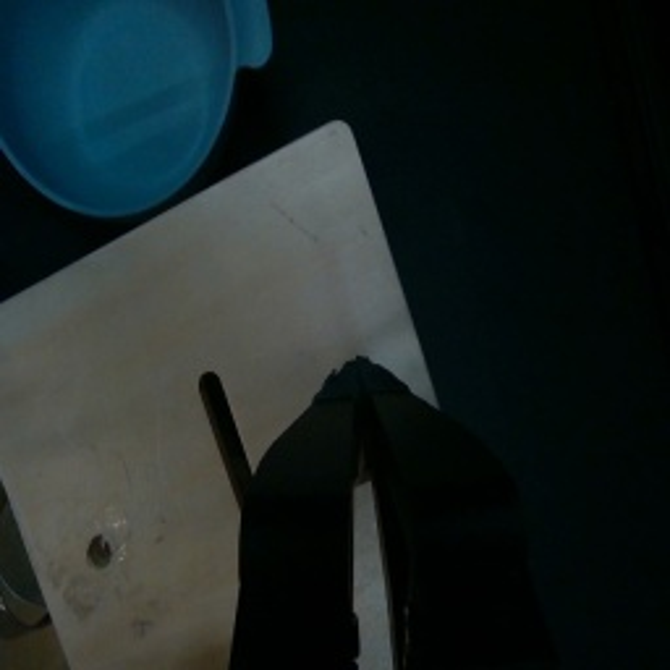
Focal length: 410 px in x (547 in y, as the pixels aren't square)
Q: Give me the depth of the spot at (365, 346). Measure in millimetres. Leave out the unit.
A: 177
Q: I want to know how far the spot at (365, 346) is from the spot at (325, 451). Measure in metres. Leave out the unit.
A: 0.092
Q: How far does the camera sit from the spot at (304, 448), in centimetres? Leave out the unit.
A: 8.9
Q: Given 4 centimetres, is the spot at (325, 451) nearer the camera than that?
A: No
